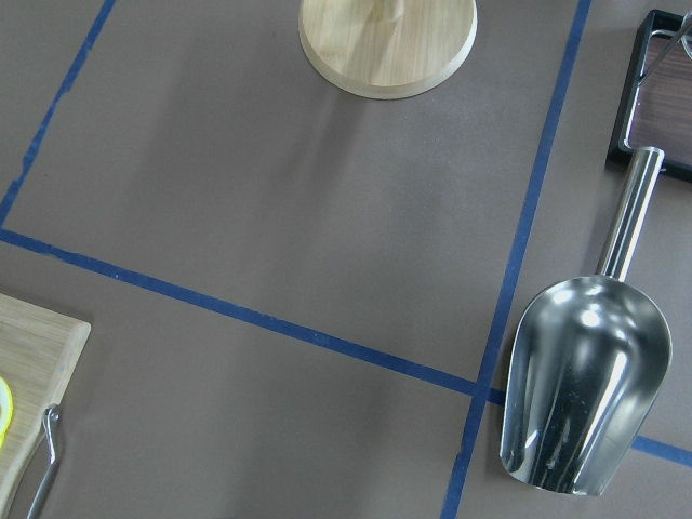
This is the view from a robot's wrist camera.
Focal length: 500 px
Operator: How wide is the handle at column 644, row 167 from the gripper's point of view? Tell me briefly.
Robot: I'd say 1.8 cm.
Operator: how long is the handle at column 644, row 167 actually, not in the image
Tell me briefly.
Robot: My estimate is 8.9 cm.
